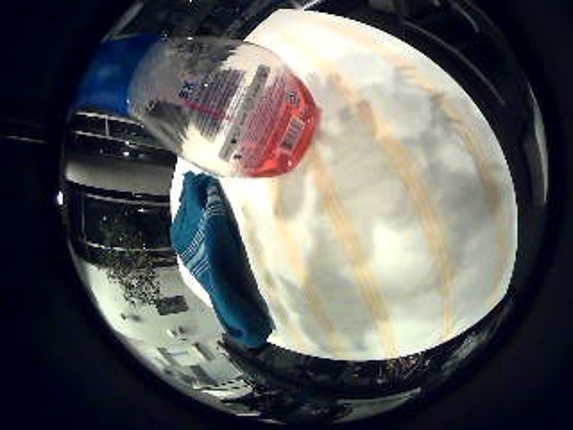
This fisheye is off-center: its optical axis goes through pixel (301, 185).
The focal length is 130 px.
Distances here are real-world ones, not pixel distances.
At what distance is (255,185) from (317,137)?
0.108 metres

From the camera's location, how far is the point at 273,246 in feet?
0.500

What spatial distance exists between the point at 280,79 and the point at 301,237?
0.142 meters

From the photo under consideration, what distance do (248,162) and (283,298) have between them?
0.555 ft

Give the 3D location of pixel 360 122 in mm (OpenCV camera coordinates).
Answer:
(49, -51, 115)

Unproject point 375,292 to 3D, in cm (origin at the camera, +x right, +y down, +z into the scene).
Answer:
(5.9, 10.0, 8.7)

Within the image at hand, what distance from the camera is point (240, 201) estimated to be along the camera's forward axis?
0.198 meters

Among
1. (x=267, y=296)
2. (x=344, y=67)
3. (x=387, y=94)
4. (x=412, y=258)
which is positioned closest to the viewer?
(x=412, y=258)

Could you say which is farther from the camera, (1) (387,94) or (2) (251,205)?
(2) (251,205)

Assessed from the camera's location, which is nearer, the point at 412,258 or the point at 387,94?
the point at 412,258

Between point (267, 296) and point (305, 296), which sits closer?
point (305, 296)

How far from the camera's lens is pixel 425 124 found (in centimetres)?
8.4

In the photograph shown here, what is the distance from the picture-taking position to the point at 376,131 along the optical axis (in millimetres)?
106

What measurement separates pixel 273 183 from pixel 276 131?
0.078 meters

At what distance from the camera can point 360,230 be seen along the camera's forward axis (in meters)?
0.104

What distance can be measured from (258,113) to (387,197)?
11.3 cm

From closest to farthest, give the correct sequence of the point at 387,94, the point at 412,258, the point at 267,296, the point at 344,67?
the point at 412,258, the point at 387,94, the point at 344,67, the point at 267,296

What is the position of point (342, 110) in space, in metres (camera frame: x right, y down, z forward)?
(0.036, -0.068, 0.125)

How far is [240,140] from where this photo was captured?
0.084 metres

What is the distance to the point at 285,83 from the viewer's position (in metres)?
0.090

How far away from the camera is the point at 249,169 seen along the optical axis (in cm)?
10.7

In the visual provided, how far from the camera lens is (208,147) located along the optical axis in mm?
74

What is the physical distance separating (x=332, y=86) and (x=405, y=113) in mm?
85
